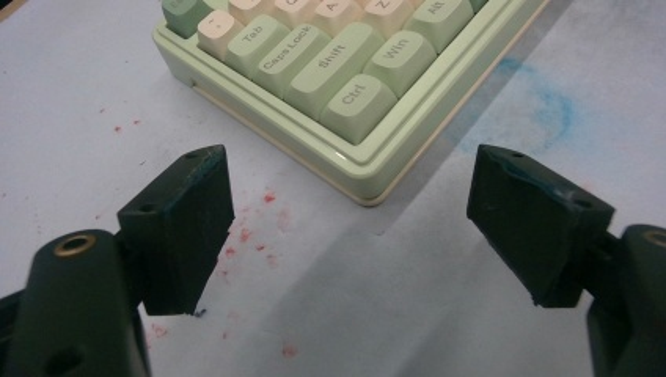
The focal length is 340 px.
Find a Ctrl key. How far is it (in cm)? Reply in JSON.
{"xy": [357, 107], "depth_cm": 11.1}
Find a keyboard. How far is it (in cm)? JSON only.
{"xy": [347, 76], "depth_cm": 12.2}
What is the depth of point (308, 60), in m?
0.130
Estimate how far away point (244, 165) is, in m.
0.151
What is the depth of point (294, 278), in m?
0.121
